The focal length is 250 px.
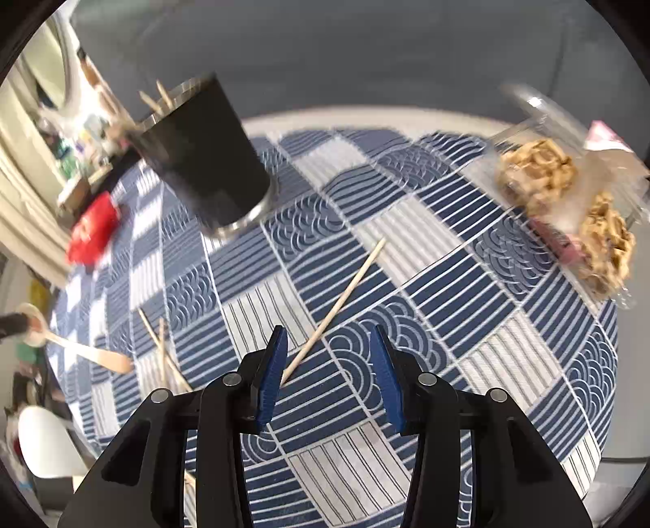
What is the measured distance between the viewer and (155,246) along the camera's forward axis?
12.16 inches

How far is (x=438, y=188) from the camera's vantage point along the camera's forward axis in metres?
0.233

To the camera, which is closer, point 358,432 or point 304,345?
point 358,432

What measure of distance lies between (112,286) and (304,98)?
1.470ft

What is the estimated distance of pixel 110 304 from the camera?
28.3cm

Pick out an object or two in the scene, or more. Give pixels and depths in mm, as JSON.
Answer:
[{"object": "cup", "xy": [203, 159], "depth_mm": 190}, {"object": "single chopstick", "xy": [340, 303], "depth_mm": 199}]

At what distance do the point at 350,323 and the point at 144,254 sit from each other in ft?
1.064

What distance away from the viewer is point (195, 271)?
261mm

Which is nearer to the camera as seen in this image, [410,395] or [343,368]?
[410,395]

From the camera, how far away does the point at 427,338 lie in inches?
6.73

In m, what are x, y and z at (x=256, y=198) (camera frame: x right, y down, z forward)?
(-0.074, -0.079, 0.262)

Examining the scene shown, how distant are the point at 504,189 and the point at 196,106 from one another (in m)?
0.301

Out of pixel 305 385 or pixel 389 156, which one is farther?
pixel 389 156

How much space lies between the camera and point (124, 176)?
497mm

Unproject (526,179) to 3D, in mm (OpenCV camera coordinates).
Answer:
(194, -87, 170)

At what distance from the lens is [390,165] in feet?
0.866

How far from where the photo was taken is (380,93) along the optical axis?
0.298 meters

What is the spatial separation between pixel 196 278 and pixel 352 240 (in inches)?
6.89
